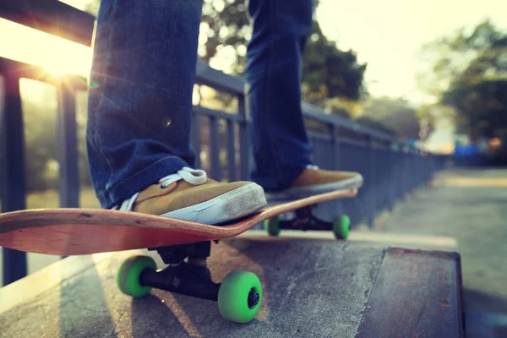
How far into the scene is the skateboard truck at pixel column 193, row 280, counting from the camera? (in m) Return JSON.
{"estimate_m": 0.780}
In the actual world, the tan sneaker at pixel column 197, row 198 is how far from the skateboard truck at pixel column 193, row 280? (in m) Return JSON.
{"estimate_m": 0.141}
Which of these is closer to the viewer: the white shoe sole at pixel column 224, row 206 or the spot at column 46, row 24? Return JSON.
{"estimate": "white shoe sole at pixel column 224, row 206"}
